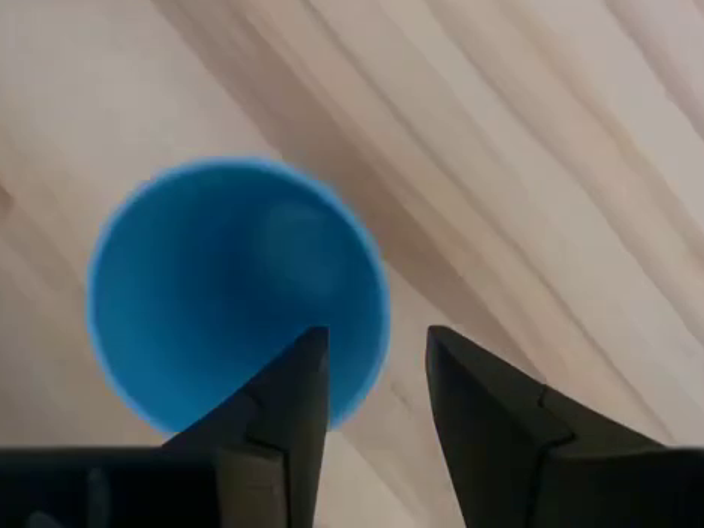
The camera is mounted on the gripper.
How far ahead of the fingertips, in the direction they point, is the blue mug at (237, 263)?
4 inches.
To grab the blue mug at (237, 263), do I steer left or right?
Left.
